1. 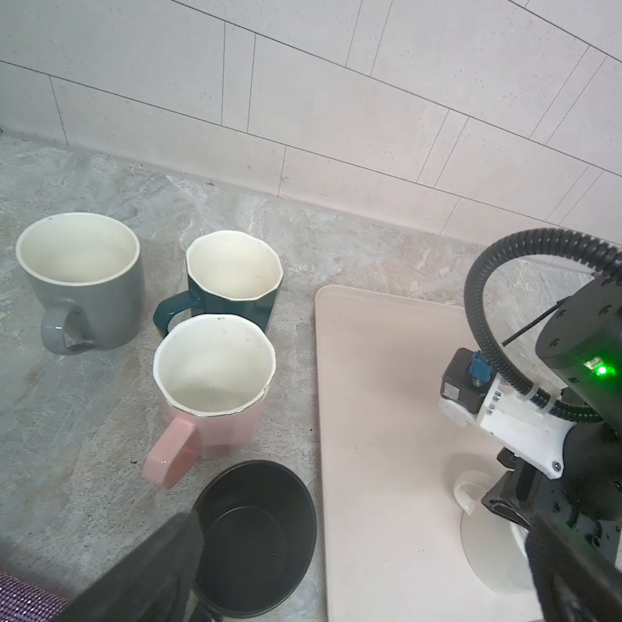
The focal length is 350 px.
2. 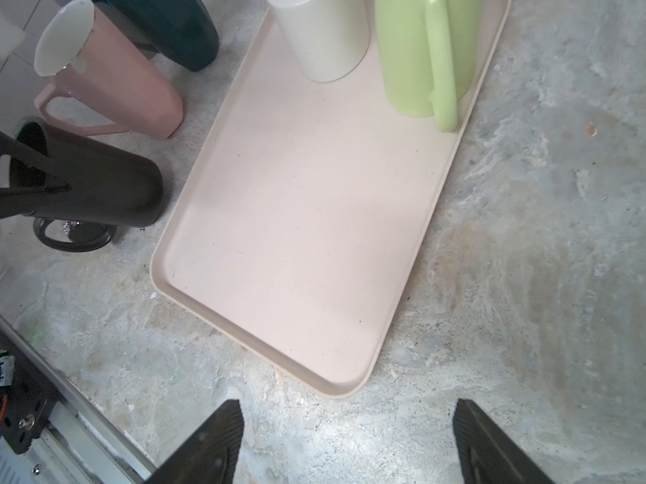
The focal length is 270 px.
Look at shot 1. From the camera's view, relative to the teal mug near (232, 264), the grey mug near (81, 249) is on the left.
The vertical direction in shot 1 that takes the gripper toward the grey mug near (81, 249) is up.
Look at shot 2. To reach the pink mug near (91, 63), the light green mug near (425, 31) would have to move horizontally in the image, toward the left.
